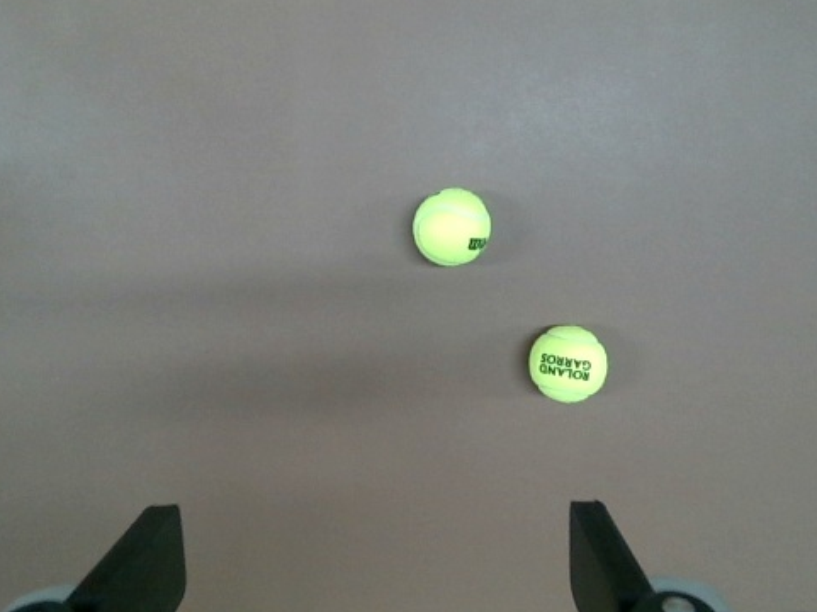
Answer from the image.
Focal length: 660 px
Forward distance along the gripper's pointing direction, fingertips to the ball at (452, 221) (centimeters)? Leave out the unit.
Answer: 40.0
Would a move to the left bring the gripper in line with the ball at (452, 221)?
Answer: No.
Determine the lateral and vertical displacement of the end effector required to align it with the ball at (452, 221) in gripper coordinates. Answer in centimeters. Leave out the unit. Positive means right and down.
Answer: 4.2, -5.8
